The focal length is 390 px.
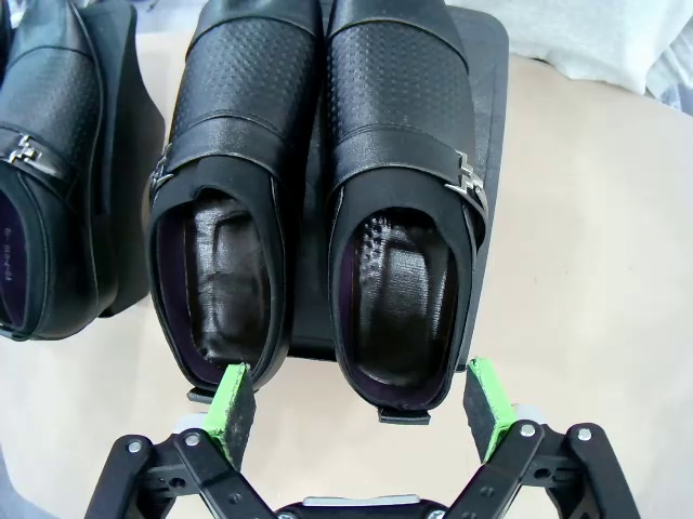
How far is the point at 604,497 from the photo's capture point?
2.47 inches

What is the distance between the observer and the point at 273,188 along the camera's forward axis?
164mm

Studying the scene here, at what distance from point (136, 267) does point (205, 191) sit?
18.6cm

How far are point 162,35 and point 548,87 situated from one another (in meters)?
0.409

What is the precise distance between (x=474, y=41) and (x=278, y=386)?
0.312 metres

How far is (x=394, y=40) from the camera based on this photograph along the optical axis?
16.5cm

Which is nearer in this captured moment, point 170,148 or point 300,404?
point 170,148

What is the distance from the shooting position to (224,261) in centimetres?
22.4

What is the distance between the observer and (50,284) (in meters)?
0.189

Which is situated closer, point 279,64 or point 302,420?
point 279,64

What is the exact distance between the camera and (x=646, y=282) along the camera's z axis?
0.328 m

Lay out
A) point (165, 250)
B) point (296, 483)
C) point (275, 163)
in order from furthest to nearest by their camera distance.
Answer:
point (296, 483) > point (165, 250) > point (275, 163)

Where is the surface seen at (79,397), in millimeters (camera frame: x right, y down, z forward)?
(-282, 141, 330)

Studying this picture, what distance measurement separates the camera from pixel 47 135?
0.611 ft

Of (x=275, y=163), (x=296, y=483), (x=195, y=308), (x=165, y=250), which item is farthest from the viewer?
(x=296, y=483)

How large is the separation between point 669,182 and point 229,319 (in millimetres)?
469

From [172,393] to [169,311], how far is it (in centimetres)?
18.3

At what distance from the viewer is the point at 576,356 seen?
1.071ft

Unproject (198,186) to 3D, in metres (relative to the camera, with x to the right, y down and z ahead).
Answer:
(-0.061, -0.032, 0.153)

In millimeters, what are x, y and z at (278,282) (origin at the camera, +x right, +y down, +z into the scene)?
(-30, 8, 172)

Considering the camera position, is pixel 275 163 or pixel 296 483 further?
pixel 296 483

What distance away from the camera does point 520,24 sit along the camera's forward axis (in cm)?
31.9

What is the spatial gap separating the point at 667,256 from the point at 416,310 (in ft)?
1.219
